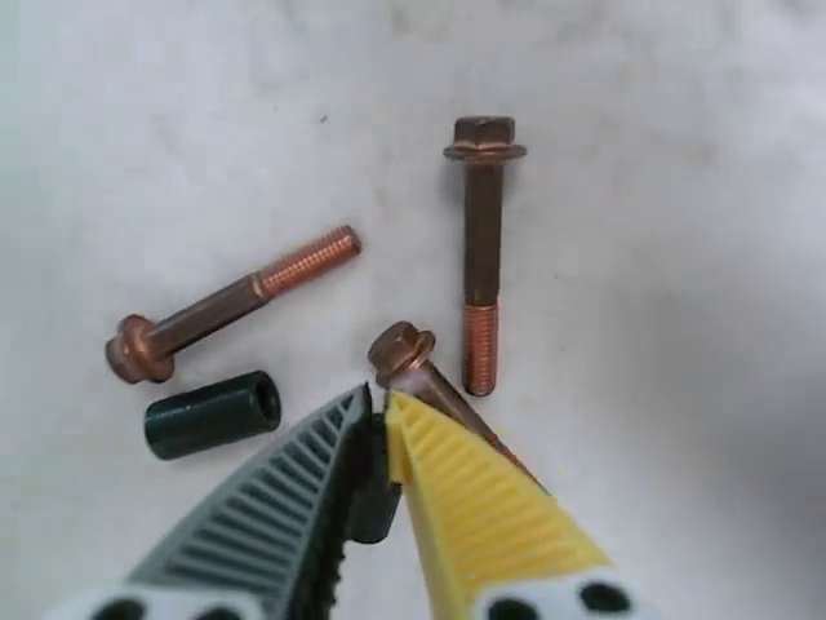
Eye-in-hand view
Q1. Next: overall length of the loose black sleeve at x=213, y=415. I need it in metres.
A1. 0.041 m

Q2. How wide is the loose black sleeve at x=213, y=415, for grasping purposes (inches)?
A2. 0.7 in

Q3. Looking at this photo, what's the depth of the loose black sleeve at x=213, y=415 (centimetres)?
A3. 17.1 cm

